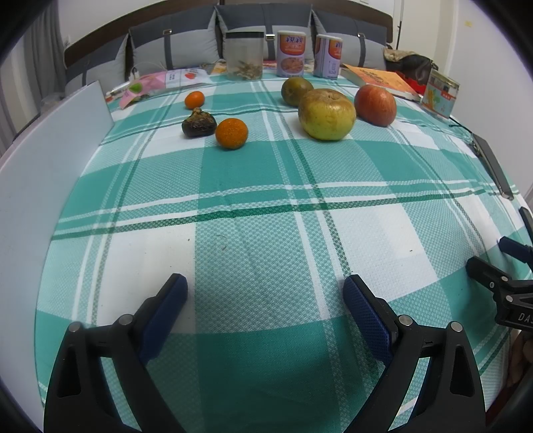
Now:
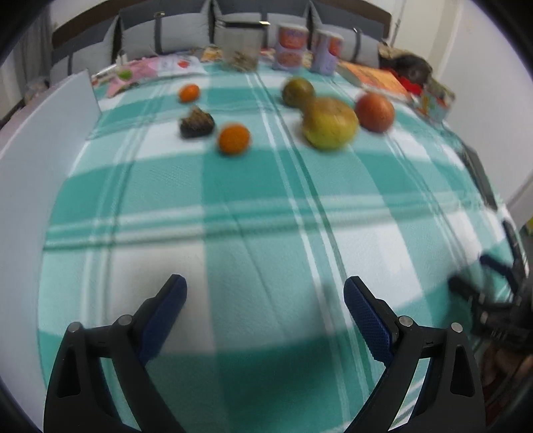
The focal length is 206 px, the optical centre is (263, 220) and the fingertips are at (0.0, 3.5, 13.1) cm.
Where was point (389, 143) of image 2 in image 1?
[393, 134]
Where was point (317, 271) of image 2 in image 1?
[312, 253]
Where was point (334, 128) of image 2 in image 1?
[330, 117]
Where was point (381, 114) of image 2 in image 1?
[382, 106]
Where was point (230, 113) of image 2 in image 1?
[233, 115]
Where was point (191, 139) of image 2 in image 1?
[193, 138]
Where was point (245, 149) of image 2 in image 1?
[243, 144]
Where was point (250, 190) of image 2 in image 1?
[246, 178]
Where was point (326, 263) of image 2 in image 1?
[323, 246]
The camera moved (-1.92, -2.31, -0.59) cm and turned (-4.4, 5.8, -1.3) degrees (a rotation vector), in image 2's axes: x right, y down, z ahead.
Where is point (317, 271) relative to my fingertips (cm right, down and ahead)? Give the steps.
In image 1: (312, 253)
Lens distortion: small
With the camera's turn undone = (312, 253) rotated by (4.4, -5.8, 1.3) degrees = (289, 237)
Shift in y = 237 - 271 = -34 px
Pixels from centre = 237 - 220 = 17 px
Depth = (focal length * move down - pixels from centre * move ahead) / shift = (206 * (-2.31) - 17 * (-0.59)) / (-34) = (-475.86 - (-10.03)) / (-34) = -465.83 / (-34) = 13.7 cm
Right of the camera ~ 3.7 cm
Down from the camera ~ 3.6 cm
Offset = (right, down, depth) - fingertips = (3.7, 3.6, 13.7) - (0.0, 3.5, 13.1) = (3.7, 0.1, 0.6) cm
Between the fingers? maybe
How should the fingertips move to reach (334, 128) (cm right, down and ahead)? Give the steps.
In image 1: (330, 117)
Lens distortion: too large to triangulate
Estimated depth ~ 17.8 cm
Right of the camera ~ 6.9 cm
Down from the camera ~ -9.0 cm
Offset = (right, down, depth) - fingertips = (6.9, -9.0, 17.8) - (0.0, 3.5, 13.1) = (6.9, -12.5, 4.7) cm
Between the fingers? no
